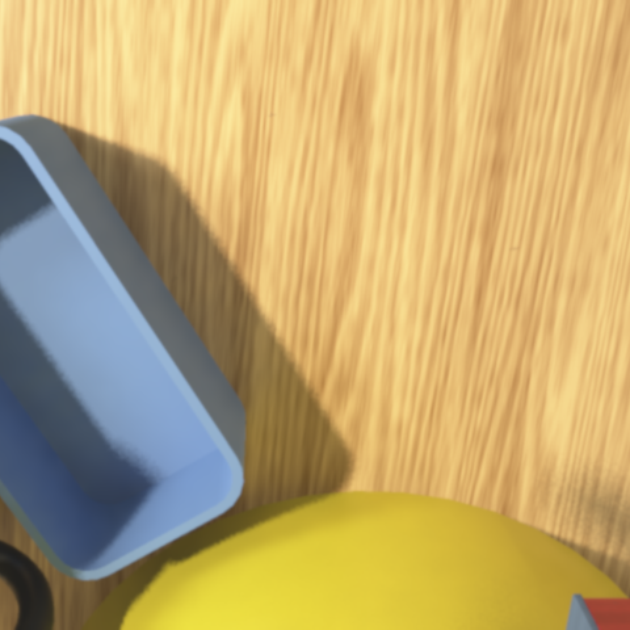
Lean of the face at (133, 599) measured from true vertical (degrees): 2
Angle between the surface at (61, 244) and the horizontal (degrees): 0
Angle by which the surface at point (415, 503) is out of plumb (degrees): 2
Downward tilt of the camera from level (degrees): 74
